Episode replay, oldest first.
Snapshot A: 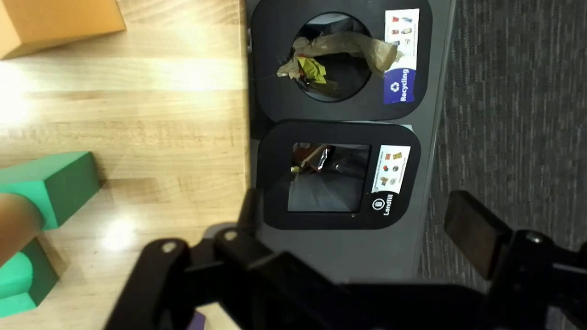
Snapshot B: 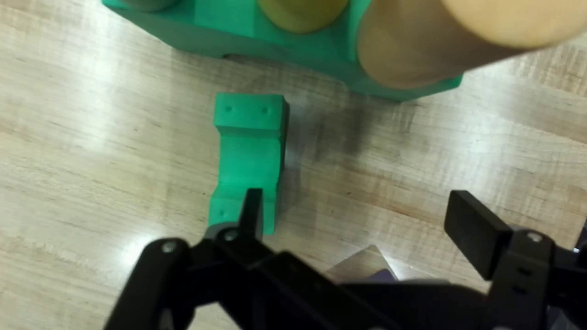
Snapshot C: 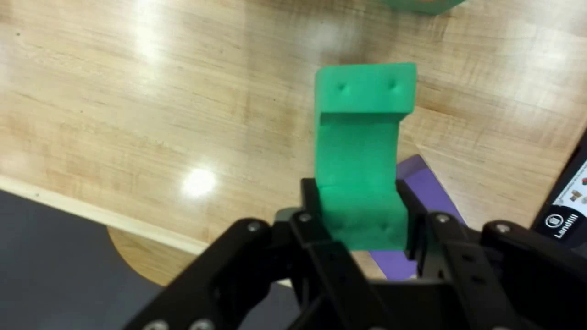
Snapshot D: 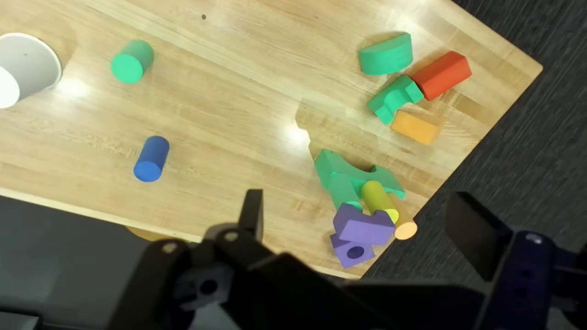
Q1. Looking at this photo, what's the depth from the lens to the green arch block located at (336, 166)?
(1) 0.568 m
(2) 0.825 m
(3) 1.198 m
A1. (1) 0.568 m

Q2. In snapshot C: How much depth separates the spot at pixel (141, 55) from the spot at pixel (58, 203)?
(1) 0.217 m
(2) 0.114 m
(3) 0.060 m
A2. (3) 0.060 m

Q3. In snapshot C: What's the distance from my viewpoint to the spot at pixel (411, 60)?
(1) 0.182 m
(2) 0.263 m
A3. (2) 0.263 m

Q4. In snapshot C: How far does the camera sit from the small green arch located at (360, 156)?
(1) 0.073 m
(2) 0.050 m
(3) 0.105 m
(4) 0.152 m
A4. (4) 0.152 m

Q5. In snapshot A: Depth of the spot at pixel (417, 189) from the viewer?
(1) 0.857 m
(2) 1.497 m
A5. (2) 1.497 m

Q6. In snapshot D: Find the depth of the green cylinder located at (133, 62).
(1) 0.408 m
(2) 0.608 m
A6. (1) 0.408 m

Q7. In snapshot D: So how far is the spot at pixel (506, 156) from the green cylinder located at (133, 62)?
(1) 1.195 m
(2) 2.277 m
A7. (2) 2.277 m

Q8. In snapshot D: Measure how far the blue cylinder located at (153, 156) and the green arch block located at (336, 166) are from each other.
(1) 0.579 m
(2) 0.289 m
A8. (2) 0.289 m

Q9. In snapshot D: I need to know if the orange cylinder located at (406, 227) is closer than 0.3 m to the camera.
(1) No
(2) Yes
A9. (1) No

